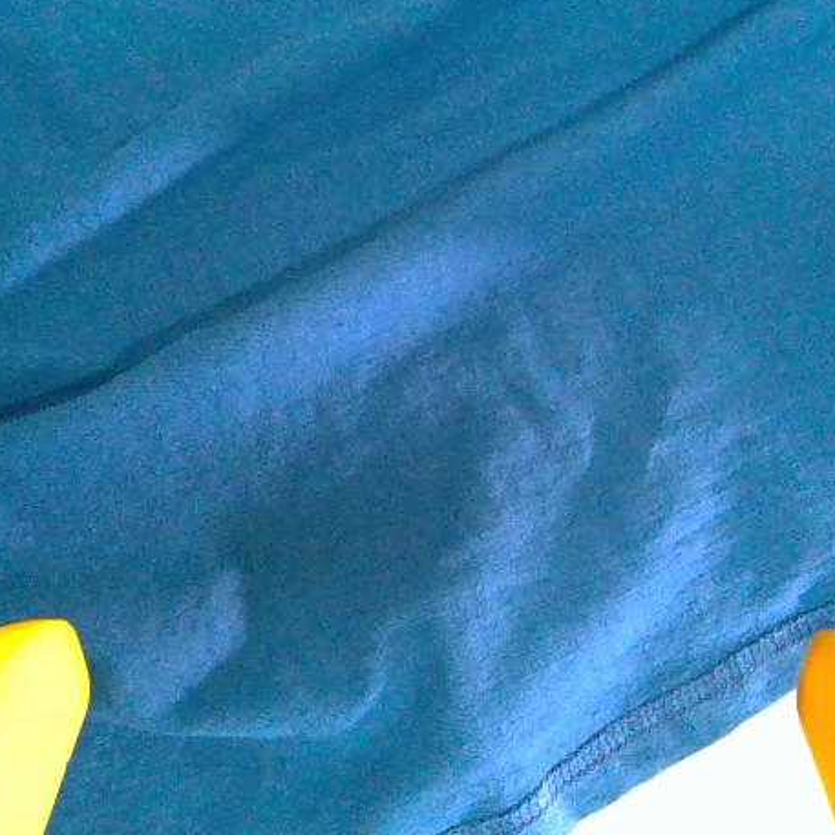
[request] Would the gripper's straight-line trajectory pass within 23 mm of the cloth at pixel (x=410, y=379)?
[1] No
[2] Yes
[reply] 2
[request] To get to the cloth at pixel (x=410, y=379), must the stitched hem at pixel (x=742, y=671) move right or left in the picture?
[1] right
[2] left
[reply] 2
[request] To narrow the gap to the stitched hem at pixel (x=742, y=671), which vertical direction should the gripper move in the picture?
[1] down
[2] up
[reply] 1
